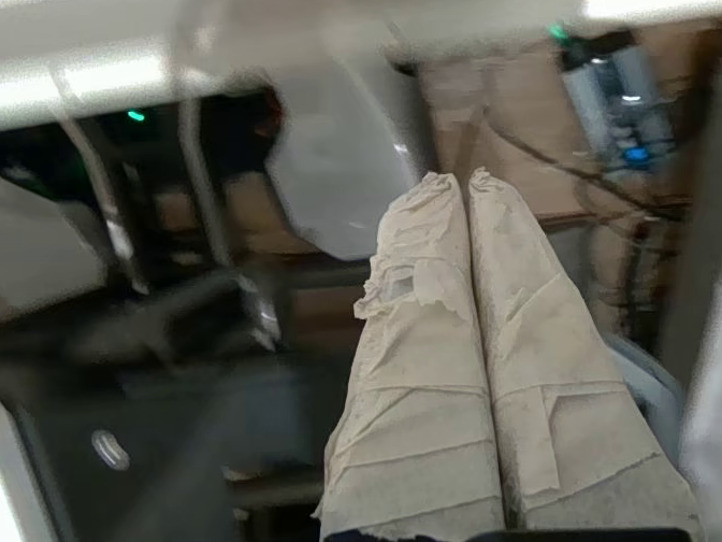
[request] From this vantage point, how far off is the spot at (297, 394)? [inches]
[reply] 12.1
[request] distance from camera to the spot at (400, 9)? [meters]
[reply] 0.230
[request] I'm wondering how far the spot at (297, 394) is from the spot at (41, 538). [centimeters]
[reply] 14.0
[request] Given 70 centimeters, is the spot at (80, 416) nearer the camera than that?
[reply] Yes
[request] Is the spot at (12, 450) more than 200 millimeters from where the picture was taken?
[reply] Yes
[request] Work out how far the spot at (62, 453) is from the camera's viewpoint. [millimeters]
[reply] 325
